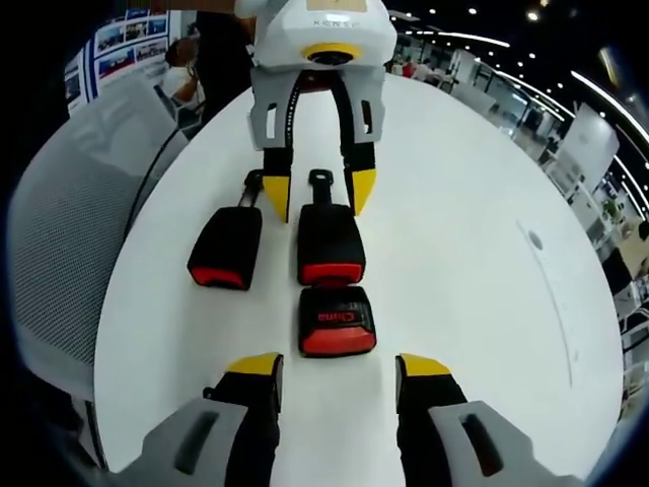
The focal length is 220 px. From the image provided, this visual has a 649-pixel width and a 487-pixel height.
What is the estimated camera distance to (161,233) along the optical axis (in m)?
0.188

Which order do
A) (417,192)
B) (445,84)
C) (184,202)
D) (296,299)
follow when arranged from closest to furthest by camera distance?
(296,299), (184,202), (417,192), (445,84)

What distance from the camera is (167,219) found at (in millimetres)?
200

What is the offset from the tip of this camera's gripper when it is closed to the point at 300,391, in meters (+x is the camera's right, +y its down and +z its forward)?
(-0.026, 0.036, 0.003)

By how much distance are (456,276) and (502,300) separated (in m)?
0.072

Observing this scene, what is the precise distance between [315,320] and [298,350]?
3.3 cm

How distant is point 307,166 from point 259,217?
0.397ft

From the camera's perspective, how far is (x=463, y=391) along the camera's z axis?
130 millimetres

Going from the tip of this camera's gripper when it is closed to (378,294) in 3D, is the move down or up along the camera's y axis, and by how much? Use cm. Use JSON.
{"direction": "up", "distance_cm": 2.6}

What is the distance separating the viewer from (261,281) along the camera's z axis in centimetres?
17.3

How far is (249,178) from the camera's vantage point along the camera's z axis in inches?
9.34

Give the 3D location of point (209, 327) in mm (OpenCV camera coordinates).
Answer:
(-98, 60, 145)

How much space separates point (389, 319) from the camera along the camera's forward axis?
0.544 ft

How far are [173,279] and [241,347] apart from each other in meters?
0.095

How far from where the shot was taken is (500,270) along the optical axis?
0.207 meters

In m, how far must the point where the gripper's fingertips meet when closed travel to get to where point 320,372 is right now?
0.030

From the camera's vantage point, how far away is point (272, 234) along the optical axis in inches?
7.92

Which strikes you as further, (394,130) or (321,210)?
(394,130)

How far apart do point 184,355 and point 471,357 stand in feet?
0.803

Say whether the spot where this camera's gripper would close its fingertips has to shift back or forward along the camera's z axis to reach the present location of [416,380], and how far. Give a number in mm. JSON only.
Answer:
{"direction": "back", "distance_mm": 51}

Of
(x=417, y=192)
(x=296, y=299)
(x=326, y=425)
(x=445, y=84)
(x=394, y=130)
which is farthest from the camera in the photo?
(x=445, y=84)

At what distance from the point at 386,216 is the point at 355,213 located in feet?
0.176

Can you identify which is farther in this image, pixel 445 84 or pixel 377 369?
pixel 445 84

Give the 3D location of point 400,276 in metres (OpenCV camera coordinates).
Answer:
(0.062, 0.022, 0.189)

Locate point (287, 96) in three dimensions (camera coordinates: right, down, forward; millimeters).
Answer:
(-31, -110, 122)

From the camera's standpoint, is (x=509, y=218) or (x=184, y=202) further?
(x=509, y=218)

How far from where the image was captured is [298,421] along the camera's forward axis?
0.115m
